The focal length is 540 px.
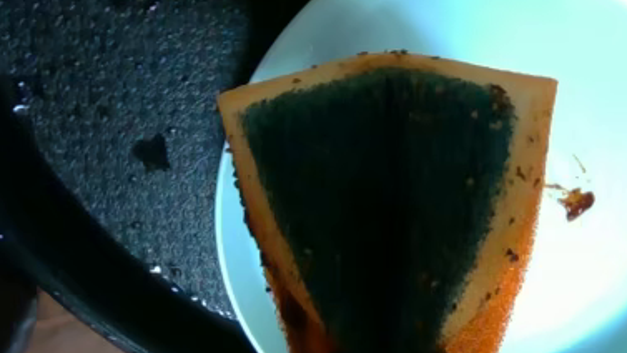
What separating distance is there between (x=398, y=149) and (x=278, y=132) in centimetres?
1.8

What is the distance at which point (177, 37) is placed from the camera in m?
0.163

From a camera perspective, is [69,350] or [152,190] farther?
[69,350]

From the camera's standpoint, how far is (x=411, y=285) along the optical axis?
2.86 inches

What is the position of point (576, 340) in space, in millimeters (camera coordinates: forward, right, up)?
(207, 106, -67)

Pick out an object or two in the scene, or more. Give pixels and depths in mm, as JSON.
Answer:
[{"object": "sponge", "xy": [383, 202], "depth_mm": 75}]

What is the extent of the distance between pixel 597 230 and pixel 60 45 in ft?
0.621

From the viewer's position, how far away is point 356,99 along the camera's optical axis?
7.8cm

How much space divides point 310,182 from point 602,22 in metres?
0.136

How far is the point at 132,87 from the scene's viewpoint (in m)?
0.168

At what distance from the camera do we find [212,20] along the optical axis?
162 mm

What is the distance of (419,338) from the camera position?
0.072 meters

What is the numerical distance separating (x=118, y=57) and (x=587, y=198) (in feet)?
0.536

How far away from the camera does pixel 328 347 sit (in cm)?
7.6

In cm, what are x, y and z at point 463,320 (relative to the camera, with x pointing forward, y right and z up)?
(7.7, 2.2, -2.1)

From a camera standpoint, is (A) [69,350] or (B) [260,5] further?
(A) [69,350]

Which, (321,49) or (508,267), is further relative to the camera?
(321,49)

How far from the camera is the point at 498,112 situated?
0.075 m
